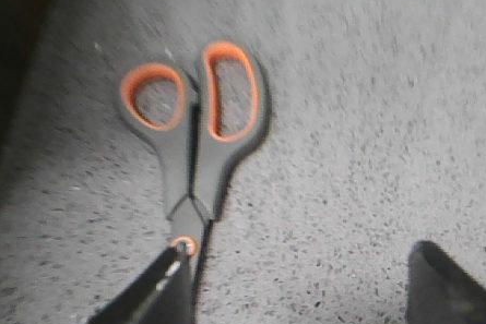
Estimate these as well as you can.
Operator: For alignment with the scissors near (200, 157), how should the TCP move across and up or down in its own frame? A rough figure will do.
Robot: left: 5 centimeters / down: 3 centimeters
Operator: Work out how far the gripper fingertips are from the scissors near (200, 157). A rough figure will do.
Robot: 15 centimeters
